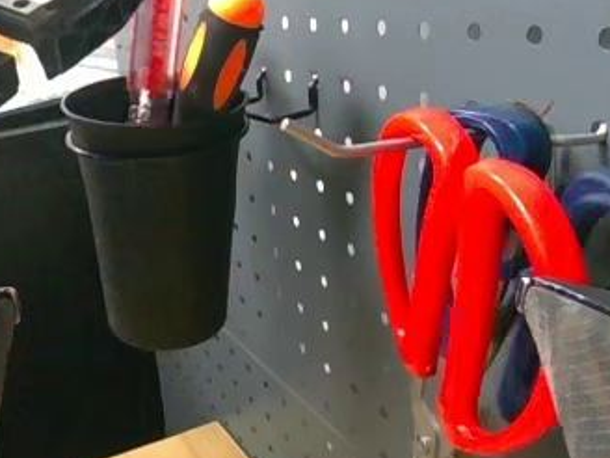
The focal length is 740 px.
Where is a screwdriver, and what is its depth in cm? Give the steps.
Location: (225, 34)
Edges: (190, 43), (250, 63)
Size in the image = sqrt((250 - 190)**2 + (63 - 43)**2) = 63 px
Real size ~ 2.4 cm
Distance = focal length * real size / size in the image = 740 * 2.4 / 63 = 28.2 cm
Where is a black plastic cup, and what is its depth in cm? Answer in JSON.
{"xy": [160, 183], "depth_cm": 29.6}
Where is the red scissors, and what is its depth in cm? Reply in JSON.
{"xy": [478, 192], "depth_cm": 18.0}
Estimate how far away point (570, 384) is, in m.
0.095
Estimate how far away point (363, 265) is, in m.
0.331
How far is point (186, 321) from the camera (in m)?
0.337
